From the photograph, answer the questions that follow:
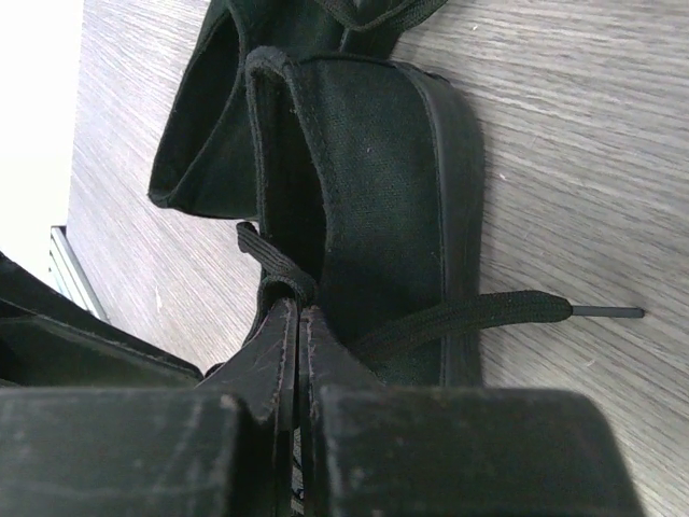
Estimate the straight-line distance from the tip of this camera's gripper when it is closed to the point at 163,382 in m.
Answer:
0.054

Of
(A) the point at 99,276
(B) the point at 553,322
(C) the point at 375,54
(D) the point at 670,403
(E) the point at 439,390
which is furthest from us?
(A) the point at 99,276

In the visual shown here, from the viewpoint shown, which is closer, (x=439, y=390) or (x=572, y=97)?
(x=439, y=390)

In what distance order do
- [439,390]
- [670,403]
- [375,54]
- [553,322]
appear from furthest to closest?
[375,54] > [553,322] > [670,403] > [439,390]

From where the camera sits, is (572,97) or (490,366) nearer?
(572,97)

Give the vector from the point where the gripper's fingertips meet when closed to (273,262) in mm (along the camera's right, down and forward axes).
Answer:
(-9, -16, 4)

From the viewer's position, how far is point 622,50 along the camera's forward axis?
0.138m

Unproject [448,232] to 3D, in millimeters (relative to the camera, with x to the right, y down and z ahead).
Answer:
(33, -8, 154)

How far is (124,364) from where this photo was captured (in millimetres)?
151

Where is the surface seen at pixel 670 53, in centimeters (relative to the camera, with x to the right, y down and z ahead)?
(8.6, -5.5, 13.0)

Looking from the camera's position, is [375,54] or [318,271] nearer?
[318,271]

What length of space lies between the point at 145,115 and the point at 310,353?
0.366m

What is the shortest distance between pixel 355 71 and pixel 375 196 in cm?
4.0

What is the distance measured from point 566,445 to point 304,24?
0.180 metres

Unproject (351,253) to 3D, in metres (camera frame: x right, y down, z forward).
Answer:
(0.002, -0.002, 0.150)

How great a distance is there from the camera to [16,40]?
53.2 cm

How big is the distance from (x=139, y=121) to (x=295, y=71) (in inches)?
12.54

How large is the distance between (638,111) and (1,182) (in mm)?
724

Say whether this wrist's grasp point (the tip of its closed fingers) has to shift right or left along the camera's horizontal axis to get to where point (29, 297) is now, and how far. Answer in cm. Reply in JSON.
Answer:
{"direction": "left", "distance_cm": 8.8}

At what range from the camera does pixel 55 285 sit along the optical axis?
671 millimetres

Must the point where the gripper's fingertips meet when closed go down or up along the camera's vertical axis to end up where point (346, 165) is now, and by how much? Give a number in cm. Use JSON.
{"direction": "up", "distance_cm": 4.6}

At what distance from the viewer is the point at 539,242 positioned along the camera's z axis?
158mm

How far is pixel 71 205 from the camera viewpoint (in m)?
0.597

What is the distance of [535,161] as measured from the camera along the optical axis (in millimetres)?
157

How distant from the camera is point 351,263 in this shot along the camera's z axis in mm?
150

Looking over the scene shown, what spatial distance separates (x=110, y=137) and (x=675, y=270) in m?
0.486

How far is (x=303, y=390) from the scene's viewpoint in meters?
0.080
